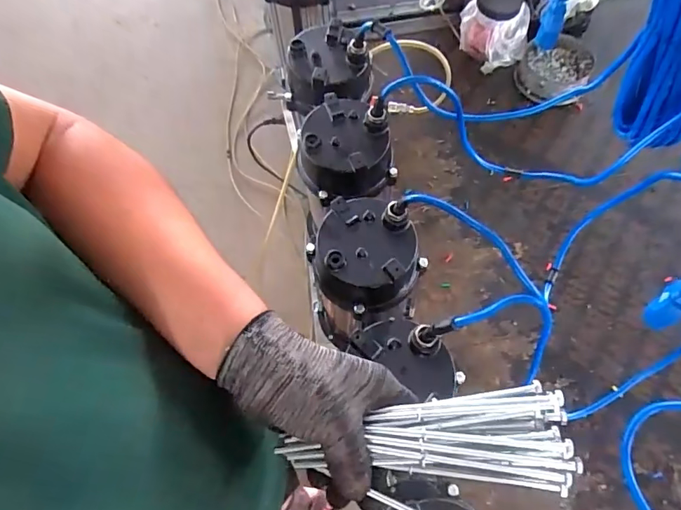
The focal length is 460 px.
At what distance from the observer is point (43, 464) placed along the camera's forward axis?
238 millimetres

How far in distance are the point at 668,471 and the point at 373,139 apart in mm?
600

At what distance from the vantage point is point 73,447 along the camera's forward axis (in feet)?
0.83

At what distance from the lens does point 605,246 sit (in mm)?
745

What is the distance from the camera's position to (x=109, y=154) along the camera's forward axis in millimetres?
377

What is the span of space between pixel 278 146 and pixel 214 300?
3.684ft

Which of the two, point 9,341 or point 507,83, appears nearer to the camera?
point 9,341

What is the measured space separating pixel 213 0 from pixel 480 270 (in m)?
2.02

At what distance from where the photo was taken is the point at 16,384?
23.3cm

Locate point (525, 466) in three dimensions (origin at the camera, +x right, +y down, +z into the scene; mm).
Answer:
(126, 144, 303)

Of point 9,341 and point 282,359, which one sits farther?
point 282,359

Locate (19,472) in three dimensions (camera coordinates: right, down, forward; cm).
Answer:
(-15.1, 10.3, 22.6)

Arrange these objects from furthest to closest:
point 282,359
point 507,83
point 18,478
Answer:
point 507,83
point 282,359
point 18,478

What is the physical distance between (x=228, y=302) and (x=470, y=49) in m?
0.79

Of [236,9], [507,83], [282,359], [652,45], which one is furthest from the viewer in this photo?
[236,9]

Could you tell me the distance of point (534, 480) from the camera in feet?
1.00

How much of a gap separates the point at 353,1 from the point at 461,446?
1038 mm

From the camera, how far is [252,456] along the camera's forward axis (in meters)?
0.36

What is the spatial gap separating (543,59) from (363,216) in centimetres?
62.7

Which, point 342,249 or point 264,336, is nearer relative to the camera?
point 264,336

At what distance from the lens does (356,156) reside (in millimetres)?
538

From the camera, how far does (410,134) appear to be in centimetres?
87.0

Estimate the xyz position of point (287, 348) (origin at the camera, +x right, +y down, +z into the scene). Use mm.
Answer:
(-35, 64, 317)
